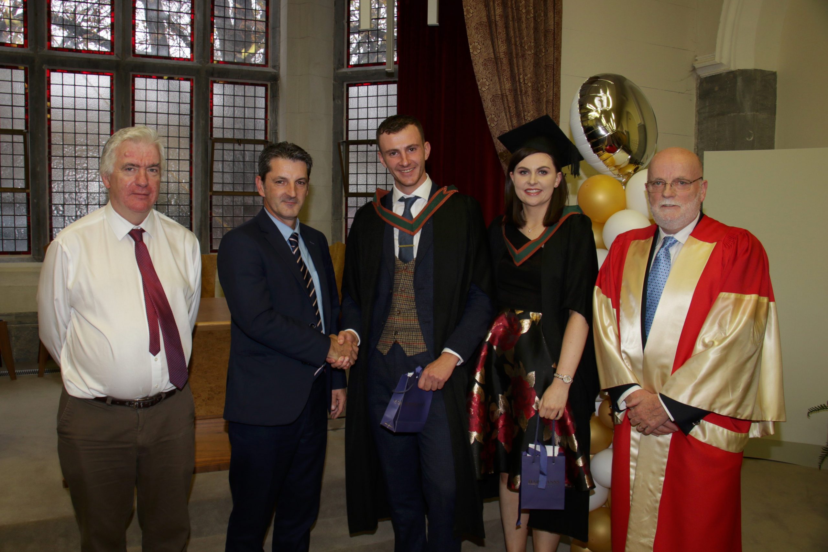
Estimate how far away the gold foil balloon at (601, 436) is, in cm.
266.4
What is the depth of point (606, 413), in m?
2.609
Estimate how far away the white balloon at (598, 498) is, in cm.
253.9
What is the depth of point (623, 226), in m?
2.701
